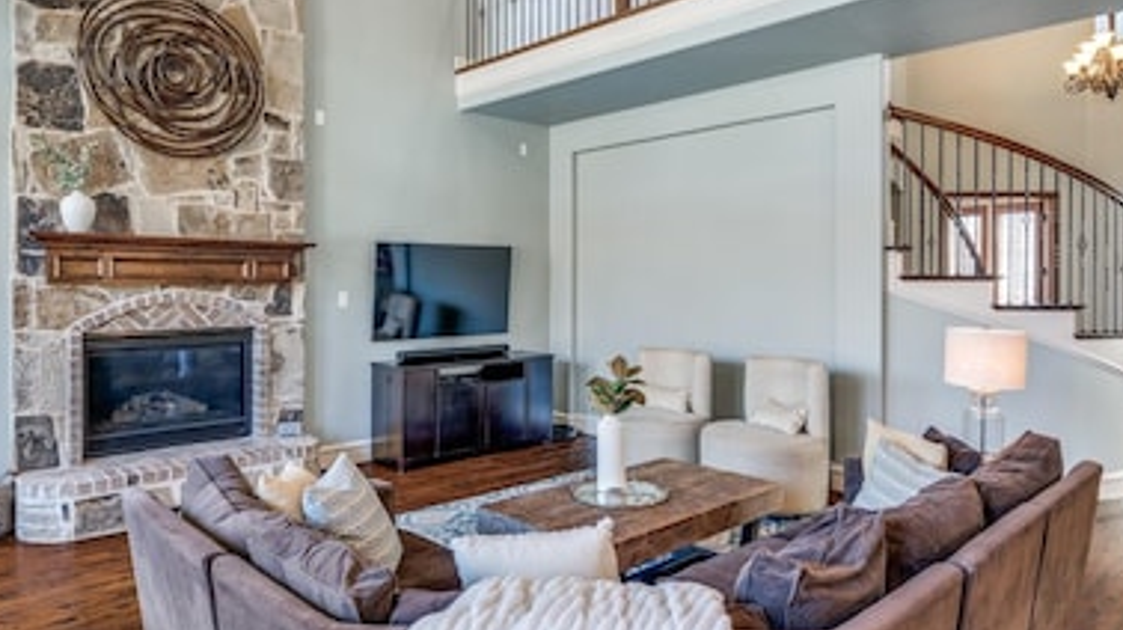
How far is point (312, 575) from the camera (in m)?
1.809
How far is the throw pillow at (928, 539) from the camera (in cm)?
216.2
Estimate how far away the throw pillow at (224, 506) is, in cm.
240.0
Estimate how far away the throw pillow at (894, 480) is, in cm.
293.8
